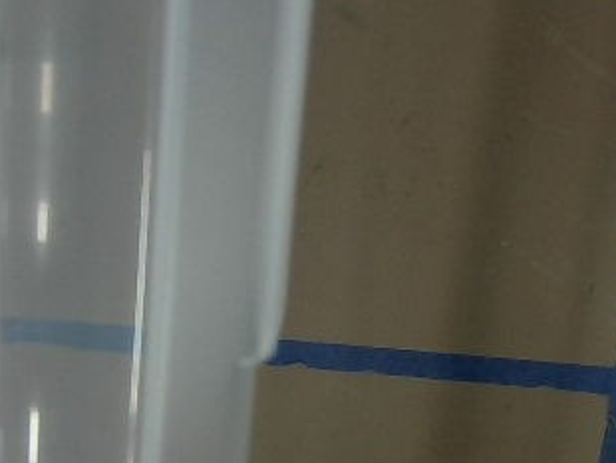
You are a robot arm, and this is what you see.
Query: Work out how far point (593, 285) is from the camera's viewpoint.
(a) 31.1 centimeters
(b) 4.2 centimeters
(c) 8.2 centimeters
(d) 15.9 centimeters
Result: (a) 31.1 centimeters
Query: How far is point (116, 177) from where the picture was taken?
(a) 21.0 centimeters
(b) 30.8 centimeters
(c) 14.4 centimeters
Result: (b) 30.8 centimeters
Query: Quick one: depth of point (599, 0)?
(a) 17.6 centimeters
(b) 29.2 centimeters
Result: (b) 29.2 centimeters
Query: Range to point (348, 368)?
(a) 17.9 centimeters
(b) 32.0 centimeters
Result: (b) 32.0 centimeters
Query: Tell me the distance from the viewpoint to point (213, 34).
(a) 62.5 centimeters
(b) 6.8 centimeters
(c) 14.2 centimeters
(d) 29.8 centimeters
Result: (d) 29.8 centimeters
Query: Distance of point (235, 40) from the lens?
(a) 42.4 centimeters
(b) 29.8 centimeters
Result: (b) 29.8 centimeters
